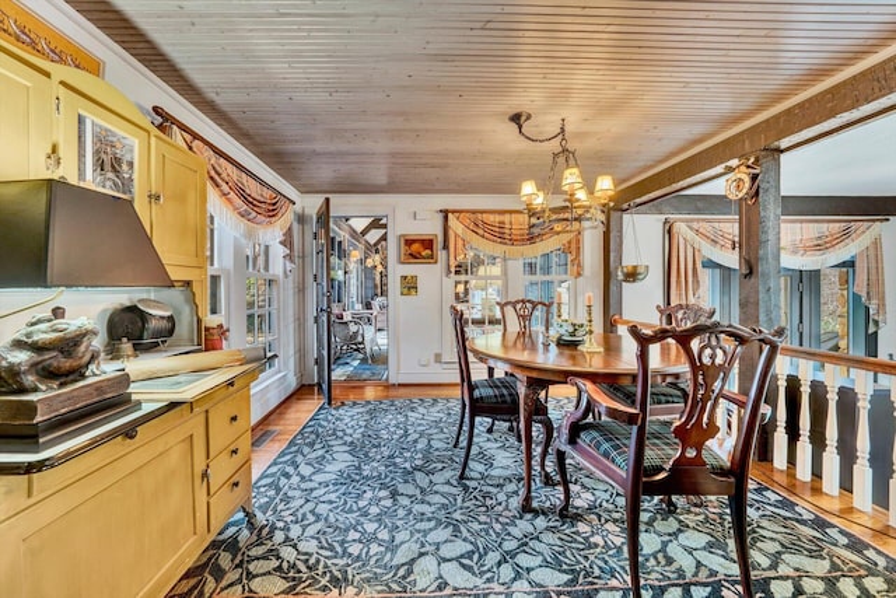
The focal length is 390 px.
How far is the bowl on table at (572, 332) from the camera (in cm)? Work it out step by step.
Edges: (556, 332), (586, 332)
Actual size ≈ 20.8 cm
Size in the image = 586 − 556 = 30 px
Distance = focal length × actual size ÷ size in the image = 390 × 20.8 ÷ 30 = 270.4 cm
